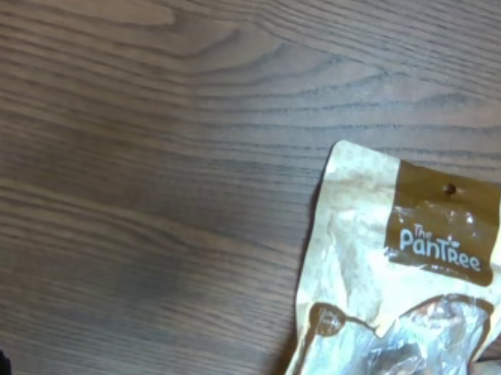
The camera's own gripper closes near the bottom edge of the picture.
**Question:** Is the beige snack pouch at (431, 246) on the left or right of the gripper as seen in the photo? Reply in plain English.
**Answer:** Right, that's it.

**Question:** Along the approach direction, how far must the gripper still advance to reach the beige snack pouch at (431, 246)? Reply in plain English.
**Answer:** Approximately 0.177 m.

